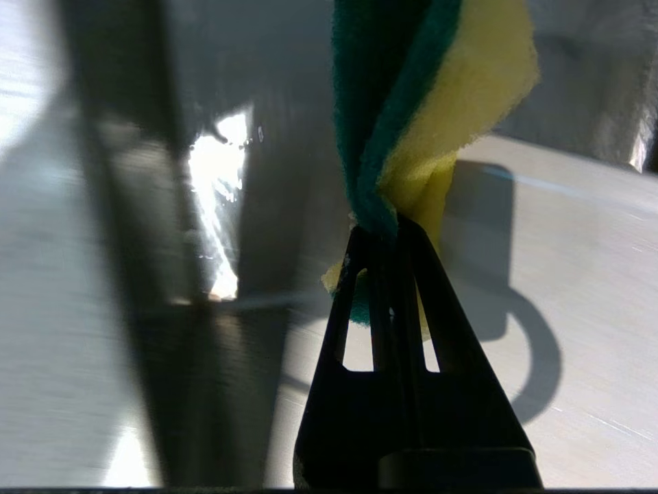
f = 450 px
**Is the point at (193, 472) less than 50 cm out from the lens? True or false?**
true

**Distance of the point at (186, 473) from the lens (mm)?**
Somewhere near 224 mm.

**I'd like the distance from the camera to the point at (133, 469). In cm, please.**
21.4 cm or so.

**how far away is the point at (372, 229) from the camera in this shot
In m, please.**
That's 0.121 m.

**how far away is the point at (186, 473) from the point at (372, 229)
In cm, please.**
~17.8 cm

